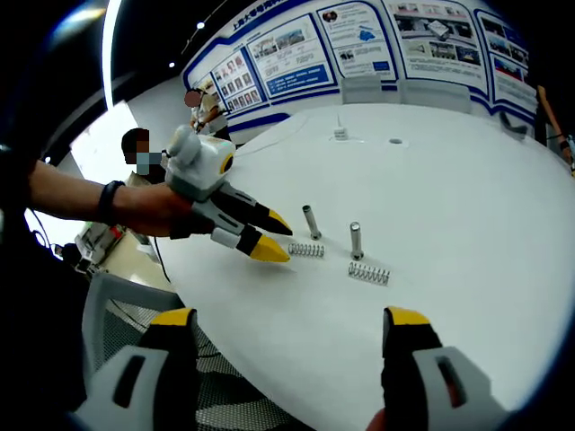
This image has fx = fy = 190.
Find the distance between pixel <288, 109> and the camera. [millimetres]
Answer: ~2465 millimeters
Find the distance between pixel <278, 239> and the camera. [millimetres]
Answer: ~310 millimeters
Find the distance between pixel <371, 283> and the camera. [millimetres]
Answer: ~203 millimeters
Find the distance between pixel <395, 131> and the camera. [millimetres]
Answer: ~489 millimeters
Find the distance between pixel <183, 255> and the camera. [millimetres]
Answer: ~365 millimeters
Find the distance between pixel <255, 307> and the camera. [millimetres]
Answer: ~229 millimeters
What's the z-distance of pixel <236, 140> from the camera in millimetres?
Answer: ~3694 millimeters
